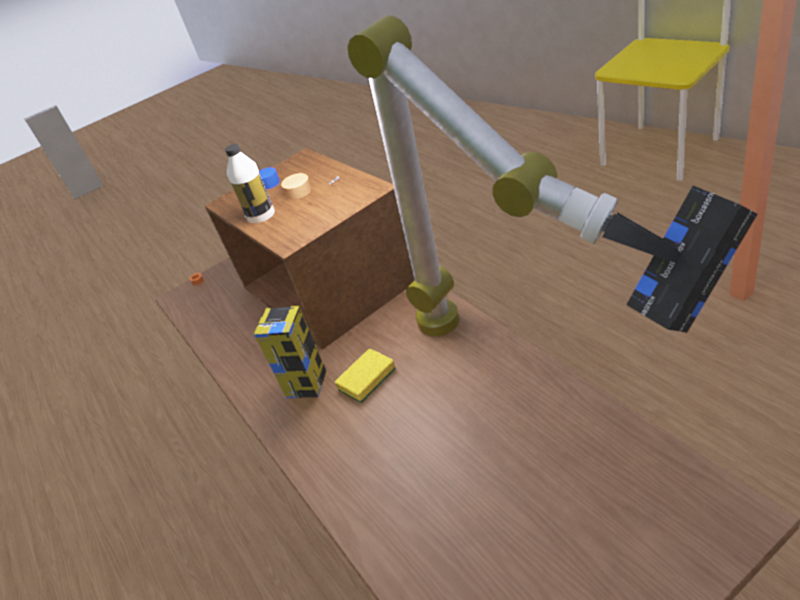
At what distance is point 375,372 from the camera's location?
133.7 centimetres

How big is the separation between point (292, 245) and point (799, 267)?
198.3 centimetres

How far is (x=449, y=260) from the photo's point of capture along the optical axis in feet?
9.569

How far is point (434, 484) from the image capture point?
3.731ft

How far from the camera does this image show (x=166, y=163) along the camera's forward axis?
14.613 feet

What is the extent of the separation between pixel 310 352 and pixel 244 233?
0.308 m

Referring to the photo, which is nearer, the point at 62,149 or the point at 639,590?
the point at 639,590

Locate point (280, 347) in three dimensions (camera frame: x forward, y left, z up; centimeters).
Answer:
(127.4, 23.0, -9.2)

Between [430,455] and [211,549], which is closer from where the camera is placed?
[430,455]

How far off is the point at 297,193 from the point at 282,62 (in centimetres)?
416.5

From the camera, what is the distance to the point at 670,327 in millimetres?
934

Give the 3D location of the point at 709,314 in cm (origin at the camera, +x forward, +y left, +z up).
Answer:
(233.2, -109.2, -5.1)

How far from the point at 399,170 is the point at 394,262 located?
36.6 centimetres

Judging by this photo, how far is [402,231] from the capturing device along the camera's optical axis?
1.484 m

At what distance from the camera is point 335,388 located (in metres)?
1.367

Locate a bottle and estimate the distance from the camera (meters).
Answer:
(248, 186), 1.386 meters

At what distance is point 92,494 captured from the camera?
2350 mm

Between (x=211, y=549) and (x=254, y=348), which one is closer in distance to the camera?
(x=254, y=348)
